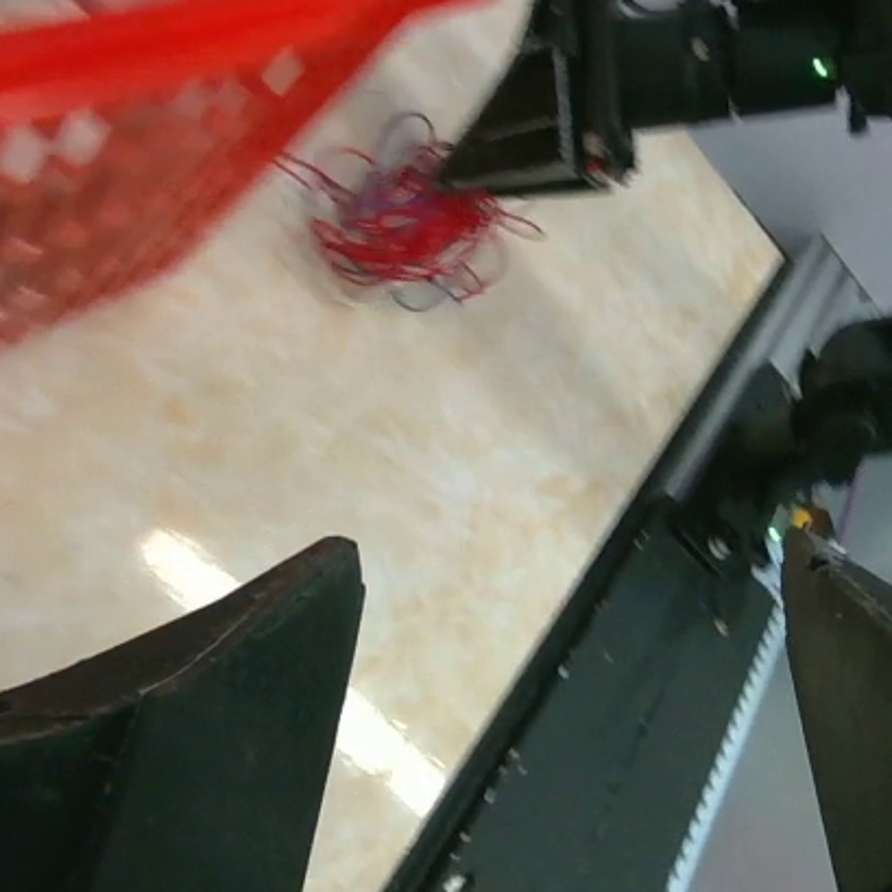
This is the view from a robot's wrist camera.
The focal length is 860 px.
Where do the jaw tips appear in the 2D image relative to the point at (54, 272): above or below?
below
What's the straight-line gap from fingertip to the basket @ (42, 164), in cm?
16.6 cm
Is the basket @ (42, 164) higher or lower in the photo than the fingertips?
higher
